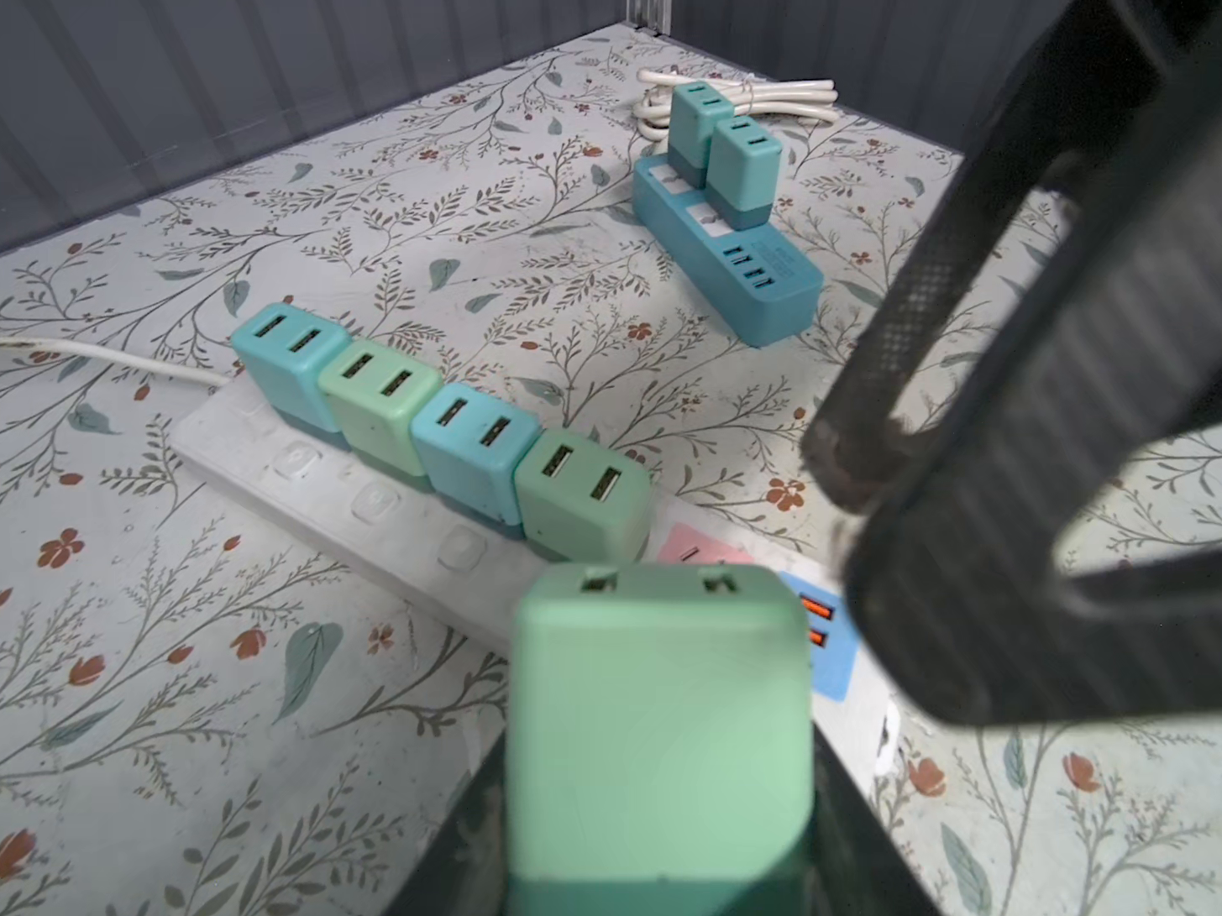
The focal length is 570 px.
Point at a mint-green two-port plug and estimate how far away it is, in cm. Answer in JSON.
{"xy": [661, 712], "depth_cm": 7.1}
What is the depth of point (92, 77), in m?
0.375
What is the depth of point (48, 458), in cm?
26.6
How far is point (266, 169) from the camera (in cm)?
42.1
